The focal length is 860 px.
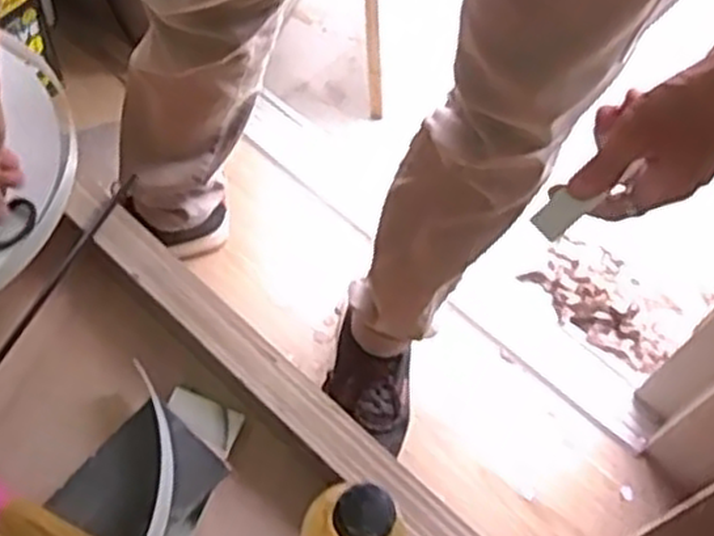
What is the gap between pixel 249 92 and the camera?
0.905 meters

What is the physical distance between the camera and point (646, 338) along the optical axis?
46.86 inches

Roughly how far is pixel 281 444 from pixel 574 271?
2.373 feet

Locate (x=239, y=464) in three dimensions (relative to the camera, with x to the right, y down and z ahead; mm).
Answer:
(-87, 141, 608)

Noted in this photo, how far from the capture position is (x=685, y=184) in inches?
21.33

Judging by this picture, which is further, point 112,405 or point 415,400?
point 415,400

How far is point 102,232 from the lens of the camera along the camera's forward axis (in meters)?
0.647

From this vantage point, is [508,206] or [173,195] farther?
[173,195]

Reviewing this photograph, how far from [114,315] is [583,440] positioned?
2.077 ft

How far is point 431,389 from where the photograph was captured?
3.407 feet

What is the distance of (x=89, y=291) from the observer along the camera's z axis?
66.2cm

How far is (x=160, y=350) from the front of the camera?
0.645 m

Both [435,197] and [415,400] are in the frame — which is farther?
[415,400]

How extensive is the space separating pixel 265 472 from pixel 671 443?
0.592 meters

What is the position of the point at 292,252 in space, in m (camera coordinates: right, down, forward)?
(-0.106, -0.023, 1.338)

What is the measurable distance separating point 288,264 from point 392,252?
506mm

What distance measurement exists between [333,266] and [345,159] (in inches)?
6.67

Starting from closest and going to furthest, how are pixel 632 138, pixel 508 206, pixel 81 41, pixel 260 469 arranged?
1. pixel 632 138
2. pixel 260 469
3. pixel 508 206
4. pixel 81 41

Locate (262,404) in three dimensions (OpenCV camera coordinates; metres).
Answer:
(-0.072, 0.101, 0.626)

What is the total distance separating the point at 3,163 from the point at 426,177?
387 mm

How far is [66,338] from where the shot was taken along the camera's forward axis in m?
0.642

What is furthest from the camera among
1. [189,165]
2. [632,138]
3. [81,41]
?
[81,41]

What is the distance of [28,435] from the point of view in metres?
0.601
